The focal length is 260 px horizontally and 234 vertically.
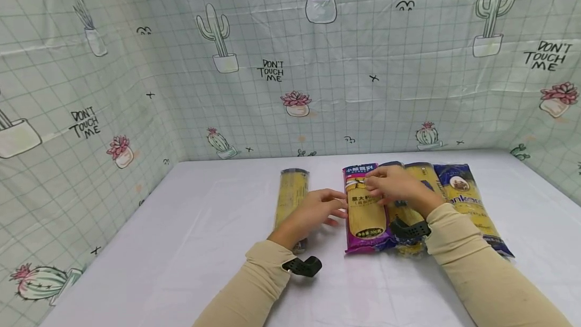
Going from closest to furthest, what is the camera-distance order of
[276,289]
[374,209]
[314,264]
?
[276,289], [314,264], [374,209]

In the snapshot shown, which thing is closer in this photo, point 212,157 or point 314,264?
point 314,264

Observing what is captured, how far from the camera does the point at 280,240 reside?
43.0cm

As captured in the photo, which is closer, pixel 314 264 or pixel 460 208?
pixel 314 264

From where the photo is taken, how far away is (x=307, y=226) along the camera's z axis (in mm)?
450

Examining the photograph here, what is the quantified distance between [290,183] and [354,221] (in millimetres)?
195

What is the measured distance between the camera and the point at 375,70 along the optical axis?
2.029ft

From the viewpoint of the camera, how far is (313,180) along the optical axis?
2.351ft

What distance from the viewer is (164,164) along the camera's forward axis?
2.512 ft

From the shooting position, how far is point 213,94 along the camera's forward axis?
708 mm

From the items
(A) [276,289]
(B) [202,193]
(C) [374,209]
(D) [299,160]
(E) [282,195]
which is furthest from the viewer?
(D) [299,160]

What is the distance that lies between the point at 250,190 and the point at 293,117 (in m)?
0.255

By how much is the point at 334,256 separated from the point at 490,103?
22.08 inches

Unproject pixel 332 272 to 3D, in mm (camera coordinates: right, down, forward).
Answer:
(75, 215, 471)

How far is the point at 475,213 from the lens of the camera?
51.4 cm

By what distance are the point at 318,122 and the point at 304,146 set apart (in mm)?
102

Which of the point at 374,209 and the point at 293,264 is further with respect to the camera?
the point at 374,209

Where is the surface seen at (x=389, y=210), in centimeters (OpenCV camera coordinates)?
(20.9, 11.0, 55.1)

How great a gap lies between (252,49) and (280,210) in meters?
0.426

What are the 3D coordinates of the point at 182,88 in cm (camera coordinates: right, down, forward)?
(-29.7, -22.9, 70.8)

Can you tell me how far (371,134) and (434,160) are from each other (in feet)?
0.605

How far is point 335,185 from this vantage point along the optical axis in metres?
0.686

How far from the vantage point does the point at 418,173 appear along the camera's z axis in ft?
2.093
